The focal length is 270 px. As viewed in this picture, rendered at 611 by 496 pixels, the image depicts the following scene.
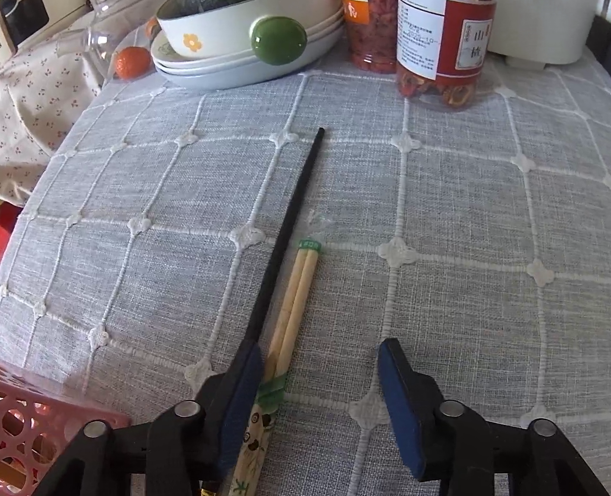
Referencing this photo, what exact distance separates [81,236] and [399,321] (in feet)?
0.676

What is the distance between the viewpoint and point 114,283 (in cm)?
15.7

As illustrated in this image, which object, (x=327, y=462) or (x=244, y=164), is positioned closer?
(x=327, y=462)

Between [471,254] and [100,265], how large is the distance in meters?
0.205

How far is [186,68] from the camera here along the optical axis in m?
0.198

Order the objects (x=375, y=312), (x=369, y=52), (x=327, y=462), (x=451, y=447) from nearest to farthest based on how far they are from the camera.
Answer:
(x=451, y=447) → (x=327, y=462) → (x=375, y=312) → (x=369, y=52)

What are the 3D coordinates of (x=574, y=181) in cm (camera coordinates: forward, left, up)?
(14.0, -16.3, 4.3)

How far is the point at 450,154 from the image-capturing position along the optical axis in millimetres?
162

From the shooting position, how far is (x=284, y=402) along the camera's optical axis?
0.116 m

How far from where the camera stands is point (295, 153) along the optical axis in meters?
0.179

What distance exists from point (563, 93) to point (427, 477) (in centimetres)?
28.9

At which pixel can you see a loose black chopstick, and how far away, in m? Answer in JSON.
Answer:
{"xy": [284, 233], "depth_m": 0.152}

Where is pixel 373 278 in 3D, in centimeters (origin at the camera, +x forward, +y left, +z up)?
(13.6, -2.9, -1.3)

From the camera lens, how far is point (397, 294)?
0.428 ft

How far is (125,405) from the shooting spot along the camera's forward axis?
0.404 ft

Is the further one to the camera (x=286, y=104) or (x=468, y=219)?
(x=286, y=104)

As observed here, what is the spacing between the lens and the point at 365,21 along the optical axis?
17.6cm

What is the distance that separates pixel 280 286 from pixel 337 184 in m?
0.062
